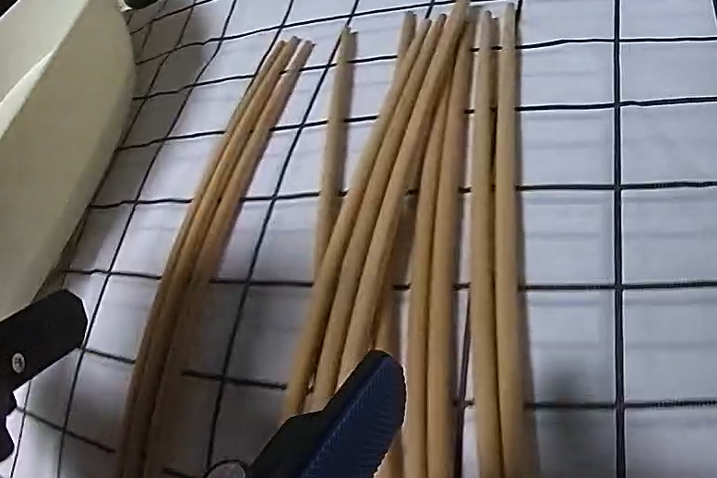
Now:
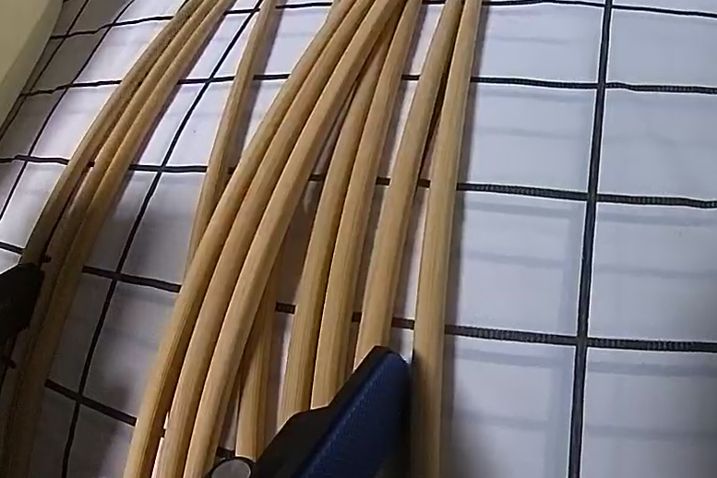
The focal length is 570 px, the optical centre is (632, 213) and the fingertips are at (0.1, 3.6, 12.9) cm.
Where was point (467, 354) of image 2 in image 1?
[536, 303]
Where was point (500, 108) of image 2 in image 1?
[541, 129]
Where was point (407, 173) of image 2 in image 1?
[479, 183]
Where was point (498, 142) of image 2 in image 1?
[543, 154]
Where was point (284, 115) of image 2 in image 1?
[380, 148]
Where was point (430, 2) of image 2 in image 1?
[475, 49]
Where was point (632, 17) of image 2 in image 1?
[636, 47]
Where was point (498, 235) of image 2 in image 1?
[551, 220]
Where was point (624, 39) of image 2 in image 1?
[631, 66]
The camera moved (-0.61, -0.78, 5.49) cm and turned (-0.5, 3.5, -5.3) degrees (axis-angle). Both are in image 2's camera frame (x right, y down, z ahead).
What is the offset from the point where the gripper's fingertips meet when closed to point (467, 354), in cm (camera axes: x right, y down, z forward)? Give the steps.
Same point in image 1: (536, 303)
Lens distortion: too large to triangulate
Depth ≈ 12.0 cm
Right of the camera ≈ -3.7 cm
Down from the camera ≈ 3.1 cm
Offset = (right, down, depth) − fingertips = (-3.7, 3.1, 12.0) − (0.1, 3.6, 12.9) = (-3.8, -0.5, -0.9) cm
Between the fingers? maybe
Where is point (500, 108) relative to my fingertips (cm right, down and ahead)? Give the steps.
Same point in image 1: (541, 129)
Lens distortion: too large to triangulate
Depth ≈ 15.8 cm
Right of the camera ≈ -3.8 cm
Down from the camera ≈ -3.0 cm
Offset = (right, down, depth) − fingertips = (-3.8, -3.0, 15.8) − (0.1, 3.6, 12.9) = (-3.9, -6.6, 2.9) cm
Between the fingers? no
